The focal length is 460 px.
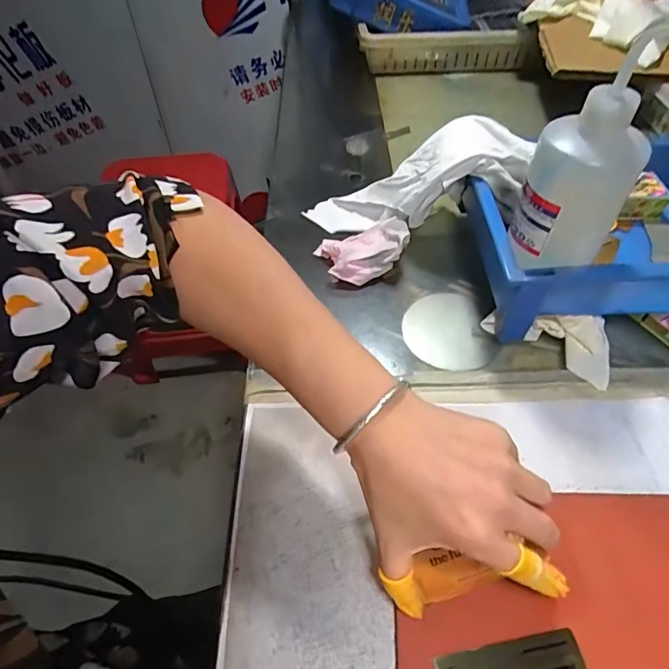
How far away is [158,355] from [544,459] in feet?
3.699

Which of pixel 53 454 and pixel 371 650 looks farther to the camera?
pixel 53 454

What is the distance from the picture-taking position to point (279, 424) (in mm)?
364

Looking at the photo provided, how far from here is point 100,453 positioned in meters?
1.182

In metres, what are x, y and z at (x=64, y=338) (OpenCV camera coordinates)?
(-0.128, 0.002, 0.218)

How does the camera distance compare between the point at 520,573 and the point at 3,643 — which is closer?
the point at 3,643

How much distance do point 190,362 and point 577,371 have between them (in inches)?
45.99

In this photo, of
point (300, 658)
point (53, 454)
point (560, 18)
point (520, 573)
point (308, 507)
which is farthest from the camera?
point (53, 454)

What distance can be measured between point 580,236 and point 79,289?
1.110 ft

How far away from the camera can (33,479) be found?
1050mm

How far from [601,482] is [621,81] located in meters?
0.270

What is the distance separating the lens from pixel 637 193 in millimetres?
459

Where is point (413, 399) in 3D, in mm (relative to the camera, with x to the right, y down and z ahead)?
(45, 37, 261)

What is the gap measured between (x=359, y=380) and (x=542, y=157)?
0.720ft

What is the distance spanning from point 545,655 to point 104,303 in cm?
31.1

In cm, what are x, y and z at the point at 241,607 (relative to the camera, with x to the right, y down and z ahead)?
(-5.8, 17.0, 28.5)

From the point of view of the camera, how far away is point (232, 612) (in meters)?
0.283

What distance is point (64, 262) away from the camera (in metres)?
0.210

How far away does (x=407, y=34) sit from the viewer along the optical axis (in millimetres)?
750

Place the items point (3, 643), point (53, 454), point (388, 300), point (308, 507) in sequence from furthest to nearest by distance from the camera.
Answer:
point (53, 454) → point (388, 300) → point (308, 507) → point (3, 643)

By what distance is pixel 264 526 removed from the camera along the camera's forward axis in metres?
0.314

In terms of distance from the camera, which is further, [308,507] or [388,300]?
[388,300]

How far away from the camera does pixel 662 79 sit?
63.0cm
